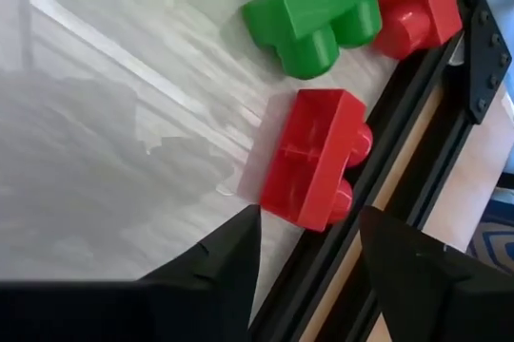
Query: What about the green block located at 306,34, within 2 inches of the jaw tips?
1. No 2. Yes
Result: 1.
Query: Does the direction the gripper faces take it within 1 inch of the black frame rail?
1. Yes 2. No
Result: 2.
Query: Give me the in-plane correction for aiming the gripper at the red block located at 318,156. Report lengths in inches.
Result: right 0.2 inches / up 0.5 inches
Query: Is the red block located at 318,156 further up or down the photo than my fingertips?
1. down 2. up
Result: 2.
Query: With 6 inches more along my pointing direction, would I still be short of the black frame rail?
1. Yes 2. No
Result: 2.
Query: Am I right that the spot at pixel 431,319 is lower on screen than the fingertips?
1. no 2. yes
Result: 2.
